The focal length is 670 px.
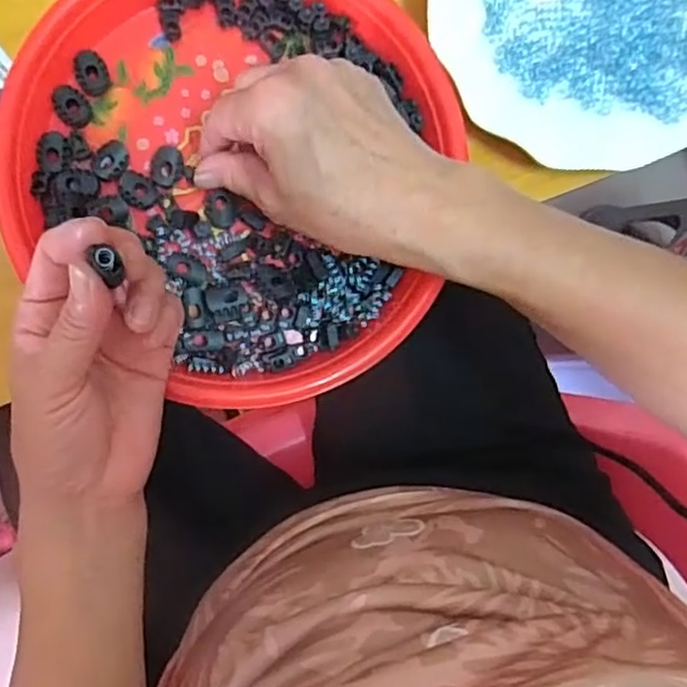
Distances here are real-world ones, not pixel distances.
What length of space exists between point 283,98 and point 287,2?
0.118 metres

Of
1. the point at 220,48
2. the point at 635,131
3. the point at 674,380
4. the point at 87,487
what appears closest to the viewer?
the point at 87,487

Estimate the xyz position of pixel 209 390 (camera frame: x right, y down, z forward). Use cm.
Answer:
(-7.2, 2.5, 34.8)

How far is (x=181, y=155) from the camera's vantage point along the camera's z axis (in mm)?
356

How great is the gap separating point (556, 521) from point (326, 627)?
0.494 feet

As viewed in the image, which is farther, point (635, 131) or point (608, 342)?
point (635, 131)

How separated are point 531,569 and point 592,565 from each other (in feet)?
0.139

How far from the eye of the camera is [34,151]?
336mm

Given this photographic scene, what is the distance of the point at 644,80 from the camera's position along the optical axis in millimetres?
408

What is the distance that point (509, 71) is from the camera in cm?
39.8

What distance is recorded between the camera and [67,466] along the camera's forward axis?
0.267m

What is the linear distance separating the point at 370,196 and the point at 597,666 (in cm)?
19.5

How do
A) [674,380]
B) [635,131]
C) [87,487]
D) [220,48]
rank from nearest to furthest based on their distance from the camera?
[87,487], [674,380], [220,48], [635,131]

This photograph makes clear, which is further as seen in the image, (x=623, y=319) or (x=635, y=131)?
(x=635, y=131)

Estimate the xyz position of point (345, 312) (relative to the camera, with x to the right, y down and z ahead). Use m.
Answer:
(0.000, -0.017, 0.367)

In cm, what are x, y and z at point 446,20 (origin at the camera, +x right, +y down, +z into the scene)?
(5.6, -18.0, 38.6)

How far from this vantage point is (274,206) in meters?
0.309

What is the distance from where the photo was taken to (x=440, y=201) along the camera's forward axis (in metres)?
0.285

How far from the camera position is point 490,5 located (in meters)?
0.397

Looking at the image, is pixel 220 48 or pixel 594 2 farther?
pixel 594 2

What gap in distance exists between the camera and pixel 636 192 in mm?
976

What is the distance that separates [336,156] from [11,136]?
0.556 ft
